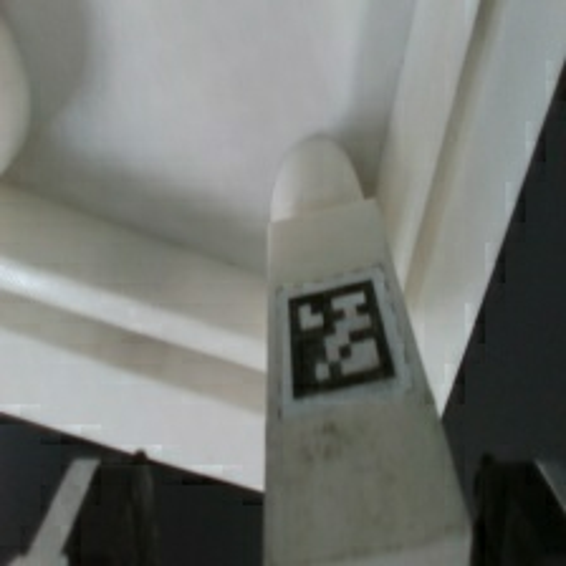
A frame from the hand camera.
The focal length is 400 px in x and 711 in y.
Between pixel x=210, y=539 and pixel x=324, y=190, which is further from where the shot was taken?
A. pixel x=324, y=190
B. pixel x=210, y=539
B
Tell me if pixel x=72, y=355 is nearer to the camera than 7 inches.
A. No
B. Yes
B
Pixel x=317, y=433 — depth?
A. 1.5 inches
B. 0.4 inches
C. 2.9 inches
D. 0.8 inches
C
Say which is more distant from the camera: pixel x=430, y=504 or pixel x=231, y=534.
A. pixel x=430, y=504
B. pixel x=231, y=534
B
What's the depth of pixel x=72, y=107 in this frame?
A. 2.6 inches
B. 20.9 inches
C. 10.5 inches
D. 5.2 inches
D
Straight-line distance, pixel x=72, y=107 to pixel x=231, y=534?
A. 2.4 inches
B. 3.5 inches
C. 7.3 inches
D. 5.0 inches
D
